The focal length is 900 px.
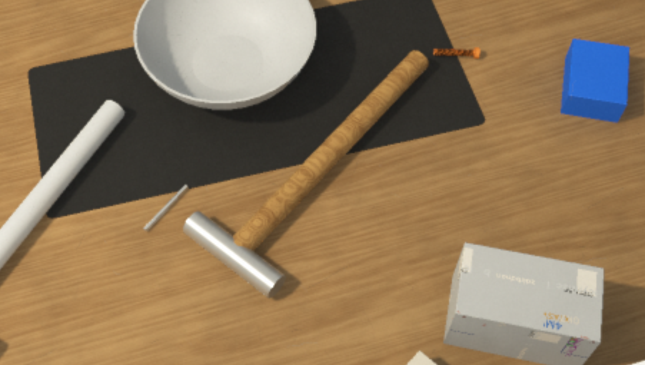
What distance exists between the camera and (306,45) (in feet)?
3.177

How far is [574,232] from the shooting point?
0.908 metres

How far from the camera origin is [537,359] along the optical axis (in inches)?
32.74

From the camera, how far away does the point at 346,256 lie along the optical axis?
887 mm

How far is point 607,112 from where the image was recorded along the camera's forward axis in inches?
38.01

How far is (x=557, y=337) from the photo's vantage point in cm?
78.2

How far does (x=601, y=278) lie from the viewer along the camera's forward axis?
0.803 m

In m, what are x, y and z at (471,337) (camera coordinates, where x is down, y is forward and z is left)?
(0.138, 0.818, -0.132)

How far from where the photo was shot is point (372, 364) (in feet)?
2.727

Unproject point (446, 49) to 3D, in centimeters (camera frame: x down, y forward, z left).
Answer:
(-14.6, 101.1, -13.6)
